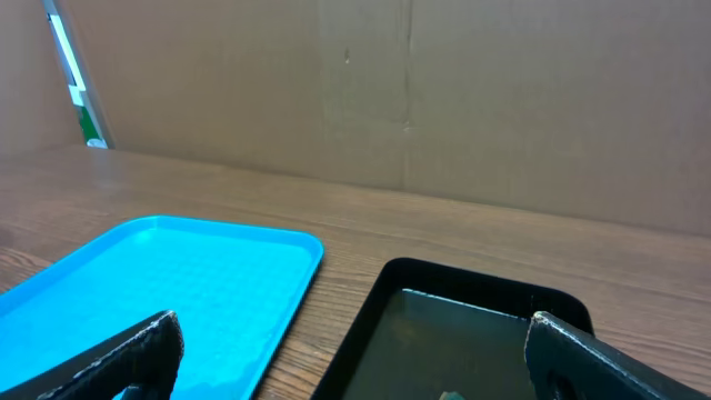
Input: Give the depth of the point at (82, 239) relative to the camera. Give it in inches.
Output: 19.6 inches.
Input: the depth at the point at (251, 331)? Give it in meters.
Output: 0.339 meters.
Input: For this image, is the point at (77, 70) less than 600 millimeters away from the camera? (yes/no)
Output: No.
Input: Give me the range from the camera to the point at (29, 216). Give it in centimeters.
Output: 56.5 centimeters.
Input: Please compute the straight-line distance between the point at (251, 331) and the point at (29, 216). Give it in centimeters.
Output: 48.4 centimeters.
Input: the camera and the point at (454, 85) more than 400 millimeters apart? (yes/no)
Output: Yes.
